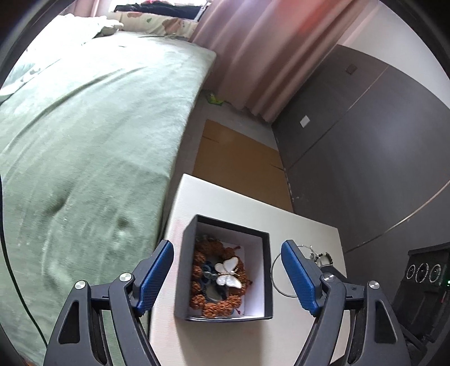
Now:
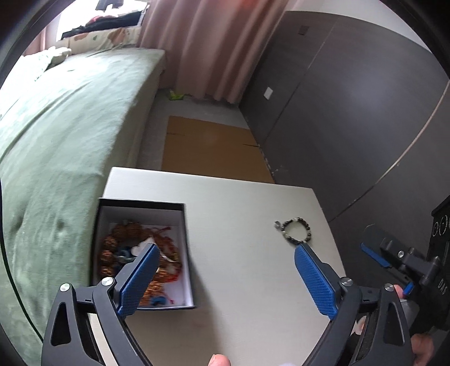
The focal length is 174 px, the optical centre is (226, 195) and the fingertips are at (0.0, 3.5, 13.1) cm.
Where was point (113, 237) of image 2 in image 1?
[202, 253]
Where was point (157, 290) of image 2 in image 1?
[238, 304]
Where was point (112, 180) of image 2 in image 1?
[184, 187]
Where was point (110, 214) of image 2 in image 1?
[198, 229]
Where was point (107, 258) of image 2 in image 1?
[198, 274]
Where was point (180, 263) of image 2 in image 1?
[250, 280]
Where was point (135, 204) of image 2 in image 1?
[223, 224]
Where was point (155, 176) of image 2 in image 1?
[216, 191]
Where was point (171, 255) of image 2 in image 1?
[241, 273]
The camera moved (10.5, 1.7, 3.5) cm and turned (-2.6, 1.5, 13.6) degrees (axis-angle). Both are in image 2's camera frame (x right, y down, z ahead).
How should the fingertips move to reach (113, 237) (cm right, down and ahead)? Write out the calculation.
In image 1: (202, 253)
Lens distortion: too large to triangulate
Depth by eye ≈ 15.6 cm
Right of the camera ≈ -12.3 cm
Down from the camera ≈ 4.5 cm
Offset = (right, down, depth) - fingertips = (-12.3, 4.5, 15.6) - (0.0, 3.5, 13.1) = (-12.3, 1.0, 2.5) cm
Between the fingers? no
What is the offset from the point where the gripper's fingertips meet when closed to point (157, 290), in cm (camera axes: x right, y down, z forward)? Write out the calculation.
In image 1: (238, 304)
Lens distortion: too large to triangulate
Depth by eye ≈ 14.6 cm
Right of the camera ≈ -7.0 cm
Down from the camera ≈ 9.6 cm
Offset = (right, down, depth) - fingertips = (-7.0, 9.6, 14.6) - (0.0, 3.5, 13.1) = (-7.0, 6.1, 1.5) cm
Between the fingers? no
